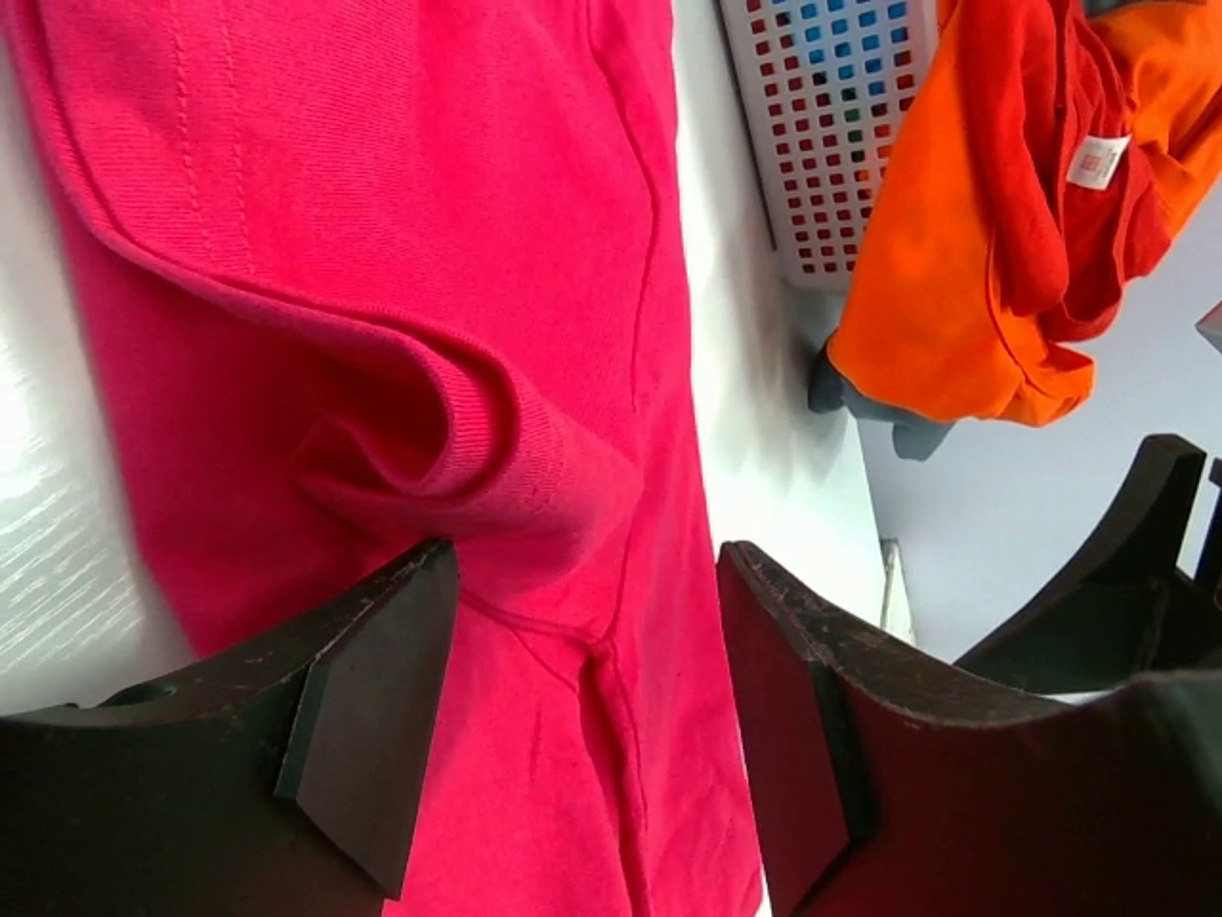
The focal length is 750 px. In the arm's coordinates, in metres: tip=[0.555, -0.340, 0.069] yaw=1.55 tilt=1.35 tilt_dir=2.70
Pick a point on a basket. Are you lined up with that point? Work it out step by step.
Basket: at (831, 115)
Going straight down, the gripper lands at: (514, 555)
Gap right in the picture ≈ 0.230 m
Gap up in the picture ≈ 0.250 m
Picture right, in the arm's axes = (cos(yaw), sin(yaw)) = (cos(1.55), sin(1.55)) = (0.021, 1.000)
Picture up, in the arm's axes = (-sin(yaw), cos(yaw)) = (-1.000, 0.021)
Move = gap right × picture right + gap up × picture up = 0.230 × (0.021, 1.000) + 0.250 × (-1.000, 0.021) = (-0.245, 0.235) m
Goal = tip + move = (0.555, -0.340) + (-0.245, 0.235) = (0.310, -0.105) m
Distance to move = √((-0.245)² + 0.235²) = 0.339 m
Lined up (within 0.02 m)? 0.339 ≥ 0.02, so no
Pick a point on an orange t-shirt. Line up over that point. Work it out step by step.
Orange t-shirt: at (955, 268)
Going straight down, the gripper lands at: (514, 555)
Gap right in the picture ≈ 0.254 m
Gap up in the picture ≈ 0.159 m
Picture right, in the arm's axes = (cos(yaw), sin(yaw)) = (cos(1.55), sin(1.55)) = (0.021, 1.000)
Picture up, in the arm's axes = (-sin(yaw), cos(yaw)) = (-1.000, 0.021)
Move = gap right × picture right + gap up × picture up = 0.254 × (0.021, 1.000) + 0.159 × (-1.000, 0.021) = (-0.154, 0.257) m
Goal = tip + move = (0.555, -0.340) + (-0.154, 0.257) = (0.401, -0.083) m
Distance to move = √((-0.154)² + 0.257²) = 0.300 m
Already lined up (within 0.02 m)? 0.300 ≥ 0.02, so no
